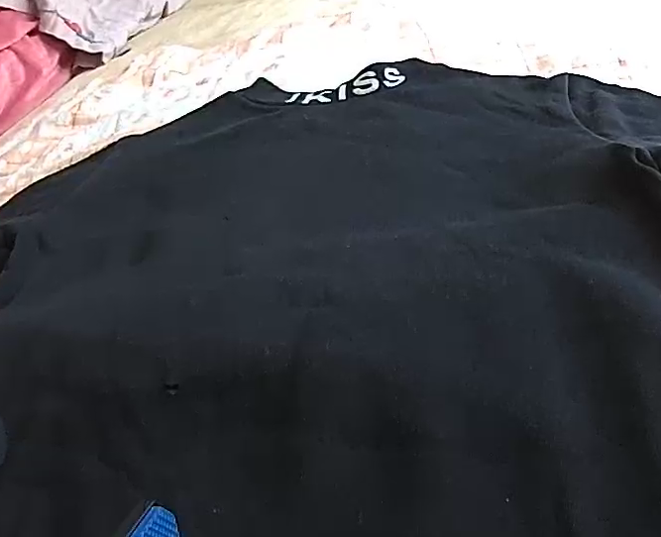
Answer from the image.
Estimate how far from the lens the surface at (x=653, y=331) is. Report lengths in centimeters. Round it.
21 centimeters from the camera.
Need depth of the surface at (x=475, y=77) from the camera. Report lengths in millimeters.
The camera is 446 millimeters from the surface at (x=475, y=77).
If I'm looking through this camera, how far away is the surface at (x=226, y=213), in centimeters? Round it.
36 centimeters from the camera.
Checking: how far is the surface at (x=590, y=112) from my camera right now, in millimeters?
366 millimeters or so.
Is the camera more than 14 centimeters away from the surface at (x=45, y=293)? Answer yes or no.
yes
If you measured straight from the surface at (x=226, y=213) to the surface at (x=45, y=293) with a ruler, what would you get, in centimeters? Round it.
Roughly 12 centimeters.
